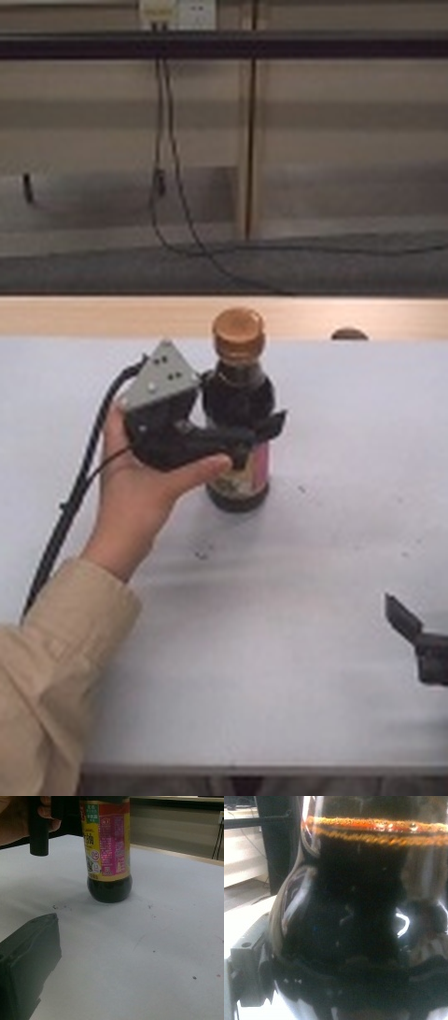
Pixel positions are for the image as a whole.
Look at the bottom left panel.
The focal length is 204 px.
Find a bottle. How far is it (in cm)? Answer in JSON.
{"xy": [107, 847], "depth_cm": 24.7}
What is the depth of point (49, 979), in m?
0.18
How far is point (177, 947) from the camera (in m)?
0.21
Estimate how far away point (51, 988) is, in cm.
16.9
